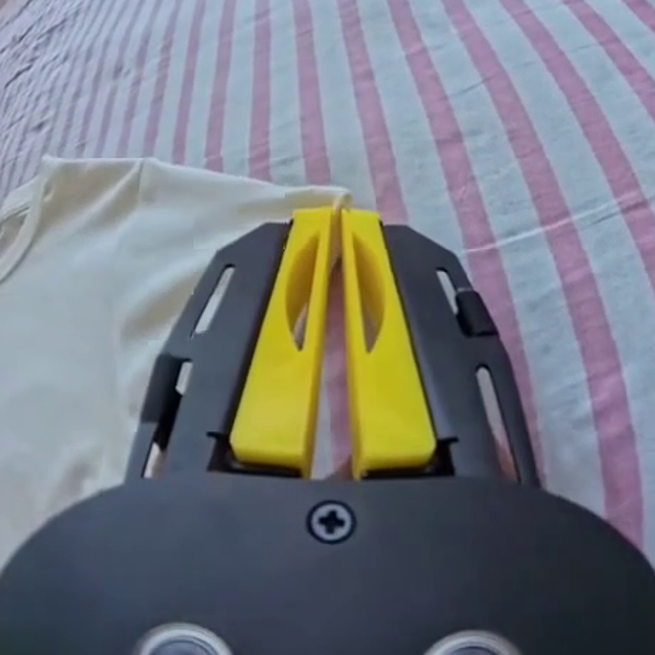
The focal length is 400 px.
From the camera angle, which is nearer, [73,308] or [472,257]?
[472,257]

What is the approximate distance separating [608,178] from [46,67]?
71.5cm

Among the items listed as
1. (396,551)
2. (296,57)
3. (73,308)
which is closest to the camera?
(396,551)

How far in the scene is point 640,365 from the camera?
139 millimetres

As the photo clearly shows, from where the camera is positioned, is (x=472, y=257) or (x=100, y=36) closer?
(x=472, y=257)

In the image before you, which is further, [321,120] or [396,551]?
[321,120]

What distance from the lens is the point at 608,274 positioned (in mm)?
148

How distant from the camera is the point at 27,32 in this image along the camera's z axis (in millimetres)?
554

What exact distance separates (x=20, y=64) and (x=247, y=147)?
2.236 feet

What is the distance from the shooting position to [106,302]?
10.07 inches

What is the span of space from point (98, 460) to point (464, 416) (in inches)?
9.54

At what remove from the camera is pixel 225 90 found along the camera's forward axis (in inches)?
10.20

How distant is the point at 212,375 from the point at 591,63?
0.235m

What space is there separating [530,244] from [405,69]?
5.21 inches

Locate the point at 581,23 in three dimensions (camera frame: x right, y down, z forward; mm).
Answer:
(155, -167, 159)

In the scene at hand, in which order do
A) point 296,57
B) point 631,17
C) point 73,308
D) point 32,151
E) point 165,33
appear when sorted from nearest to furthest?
point 631,17 → point 296,57 → point 73,308 → point 165,33 → point 32,151

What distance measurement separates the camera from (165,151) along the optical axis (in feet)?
0.891

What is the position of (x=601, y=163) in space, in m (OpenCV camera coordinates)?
(0.132, -0.069, 0.152)

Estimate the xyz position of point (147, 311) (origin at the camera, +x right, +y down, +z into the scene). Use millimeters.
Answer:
(-111, -6, 236)

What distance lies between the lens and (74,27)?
432 millimetres

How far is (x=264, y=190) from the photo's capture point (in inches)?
8.41

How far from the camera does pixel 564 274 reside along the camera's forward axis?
157 millimetres

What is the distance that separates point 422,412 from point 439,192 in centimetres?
14.5
